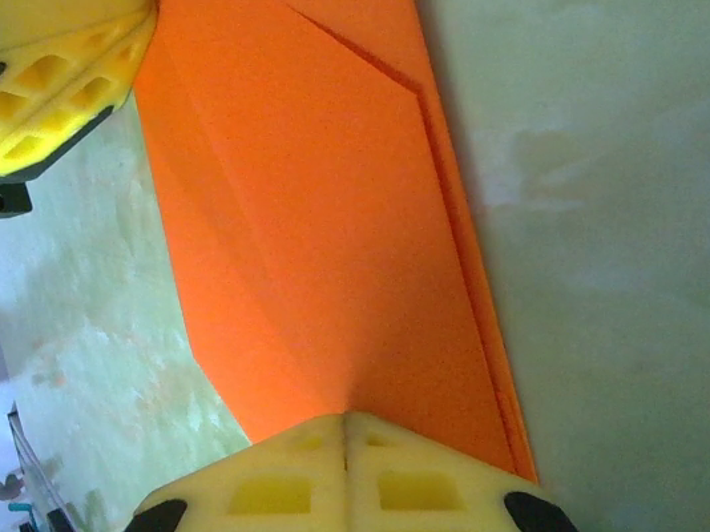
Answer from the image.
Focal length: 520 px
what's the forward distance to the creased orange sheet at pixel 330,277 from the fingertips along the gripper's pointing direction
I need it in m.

0.01

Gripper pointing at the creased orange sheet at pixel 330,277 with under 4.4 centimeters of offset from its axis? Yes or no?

yes

